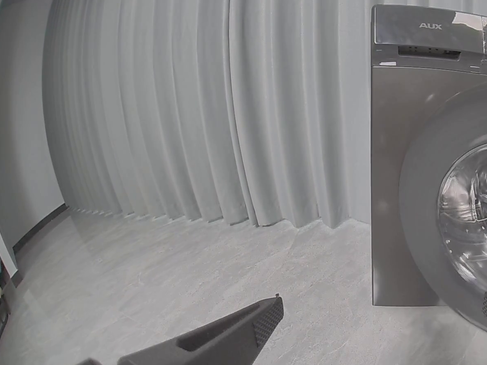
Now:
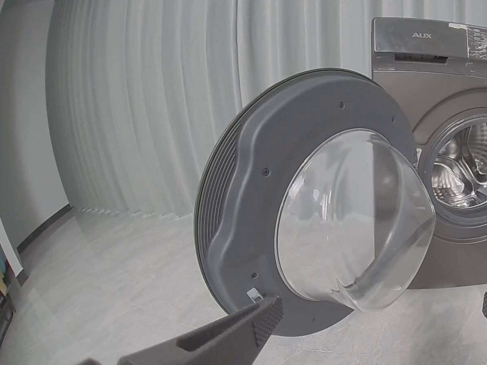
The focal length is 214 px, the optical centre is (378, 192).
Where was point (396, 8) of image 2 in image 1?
[399, 1]
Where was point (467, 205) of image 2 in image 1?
[473, 218]
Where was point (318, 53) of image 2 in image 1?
[314, 51]
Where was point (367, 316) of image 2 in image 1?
[364, 336]
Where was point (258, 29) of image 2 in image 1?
[251, 24]
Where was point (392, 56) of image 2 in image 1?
[396, 49]
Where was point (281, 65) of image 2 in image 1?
[274, 63]
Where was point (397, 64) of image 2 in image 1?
[401, 59]
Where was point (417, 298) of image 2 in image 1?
[418, 316]
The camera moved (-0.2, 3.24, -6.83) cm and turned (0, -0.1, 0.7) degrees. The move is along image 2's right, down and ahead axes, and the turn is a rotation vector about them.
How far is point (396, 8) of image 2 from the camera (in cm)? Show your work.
Same point in image 1: (399, 1)
Lens distortion: too large to triangulate
Depth ≈ 76.3 cm
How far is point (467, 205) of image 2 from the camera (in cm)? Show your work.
Same point in image 1: (473, 218)
Lens distortion: too large to triangulate
Depth ≈ 65.1 cm
